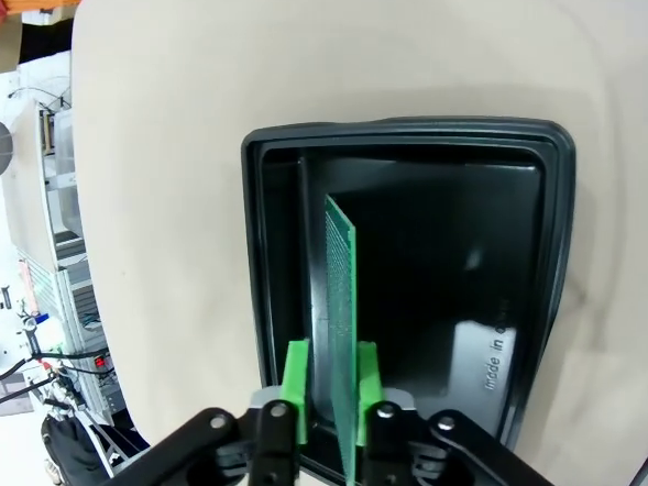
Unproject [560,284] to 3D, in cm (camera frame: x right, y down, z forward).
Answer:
(7.7, 1.3, 11.1)

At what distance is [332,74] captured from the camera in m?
0.175

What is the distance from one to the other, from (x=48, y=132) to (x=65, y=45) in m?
0.610

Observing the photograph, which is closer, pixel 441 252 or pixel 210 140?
pixel 441 252

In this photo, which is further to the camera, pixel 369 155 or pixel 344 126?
pixel 369 155

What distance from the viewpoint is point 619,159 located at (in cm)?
11.0

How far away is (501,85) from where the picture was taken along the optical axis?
132 millimetres

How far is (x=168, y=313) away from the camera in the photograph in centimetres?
32.4

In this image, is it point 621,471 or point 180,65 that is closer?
point 621,471

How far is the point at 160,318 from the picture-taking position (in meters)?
0.339

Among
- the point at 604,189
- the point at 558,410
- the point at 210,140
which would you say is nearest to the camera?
the point at 604,189

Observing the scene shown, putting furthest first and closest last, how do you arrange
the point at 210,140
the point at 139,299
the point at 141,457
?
the point at 139,299 > the point at 210,140 > the point at 141,457

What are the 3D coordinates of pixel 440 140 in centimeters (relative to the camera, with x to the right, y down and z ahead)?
(4.0, -3.5, 12.8)

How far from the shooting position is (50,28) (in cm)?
148.0

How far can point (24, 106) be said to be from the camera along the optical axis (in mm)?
2108

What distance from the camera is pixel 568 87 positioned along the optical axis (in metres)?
0.116

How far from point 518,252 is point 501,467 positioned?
88mm

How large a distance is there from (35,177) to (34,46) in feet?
3.294

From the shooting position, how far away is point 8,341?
1084mm

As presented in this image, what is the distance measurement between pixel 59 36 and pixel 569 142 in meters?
2.307

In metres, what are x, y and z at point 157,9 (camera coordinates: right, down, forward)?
(-0.129, -0.184, 0.250)

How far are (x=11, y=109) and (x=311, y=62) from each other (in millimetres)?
3015

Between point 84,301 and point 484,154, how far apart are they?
1.991 meters
